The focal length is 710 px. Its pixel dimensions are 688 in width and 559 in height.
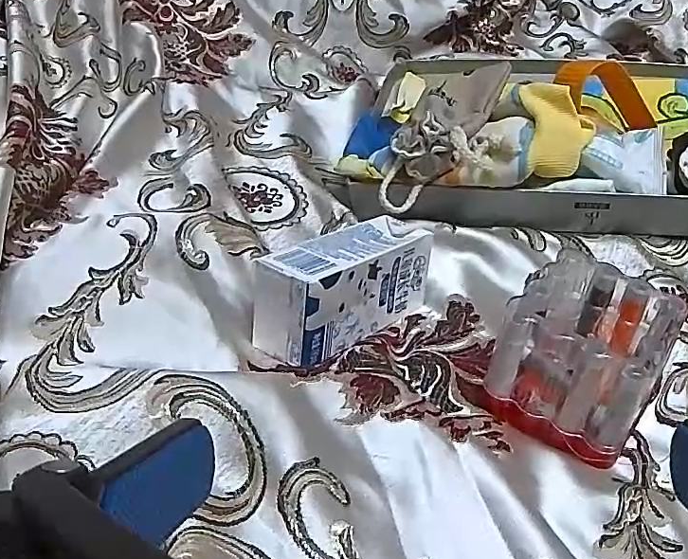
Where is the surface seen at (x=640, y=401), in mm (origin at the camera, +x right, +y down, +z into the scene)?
(133, 57, 300)

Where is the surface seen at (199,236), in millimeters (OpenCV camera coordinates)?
(-87, -25, 422)

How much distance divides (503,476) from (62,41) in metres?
0.578

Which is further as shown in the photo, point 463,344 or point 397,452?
point 463,344

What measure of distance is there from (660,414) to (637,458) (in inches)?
1.43

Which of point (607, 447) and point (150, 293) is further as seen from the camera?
point (150, 293)

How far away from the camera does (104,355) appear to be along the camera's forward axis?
1.111ft

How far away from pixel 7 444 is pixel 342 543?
140mm

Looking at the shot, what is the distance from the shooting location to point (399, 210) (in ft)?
1.547

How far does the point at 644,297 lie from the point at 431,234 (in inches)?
5.56

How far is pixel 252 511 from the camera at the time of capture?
0.825ft

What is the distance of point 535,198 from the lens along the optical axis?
0.459 m

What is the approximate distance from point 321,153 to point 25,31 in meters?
0.288

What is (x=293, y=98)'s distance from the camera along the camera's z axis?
0.664 m

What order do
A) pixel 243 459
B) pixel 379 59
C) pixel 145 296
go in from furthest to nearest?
pixel 379 59 → pixel 145 296 → pixel 243 459

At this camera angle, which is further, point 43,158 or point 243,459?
point 43,158

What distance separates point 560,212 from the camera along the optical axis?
1.516 feet

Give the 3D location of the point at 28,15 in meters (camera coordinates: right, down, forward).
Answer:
(-0.321, -0.255, 0.623)

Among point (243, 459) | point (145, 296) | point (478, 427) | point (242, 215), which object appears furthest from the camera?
point (242, 215)

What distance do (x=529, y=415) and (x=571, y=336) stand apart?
43 millimetres

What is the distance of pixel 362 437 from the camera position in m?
0.285

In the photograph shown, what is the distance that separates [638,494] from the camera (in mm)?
289

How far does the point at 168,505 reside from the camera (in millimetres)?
123
